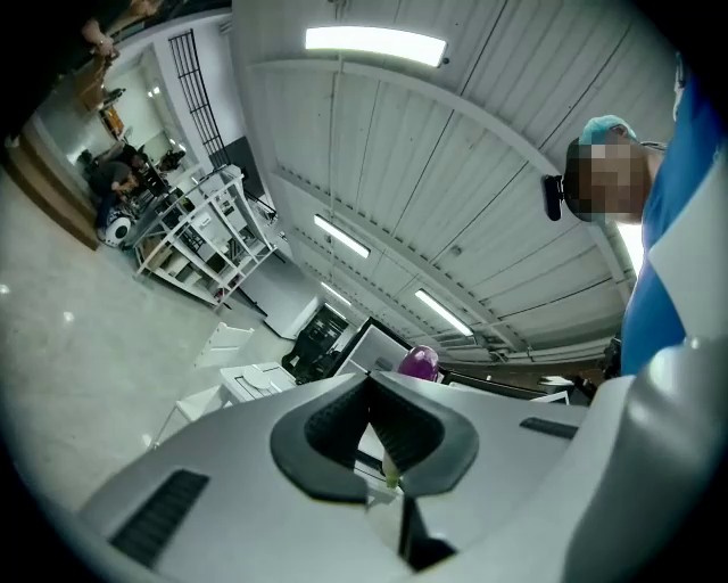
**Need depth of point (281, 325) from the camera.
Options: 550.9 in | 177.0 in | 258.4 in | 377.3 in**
177.0 in

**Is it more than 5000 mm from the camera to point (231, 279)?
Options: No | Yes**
No

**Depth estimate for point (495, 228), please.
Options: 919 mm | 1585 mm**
1585 mm

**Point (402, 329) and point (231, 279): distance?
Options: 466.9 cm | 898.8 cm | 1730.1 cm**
466.9 cm

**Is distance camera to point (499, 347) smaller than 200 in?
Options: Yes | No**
Yes

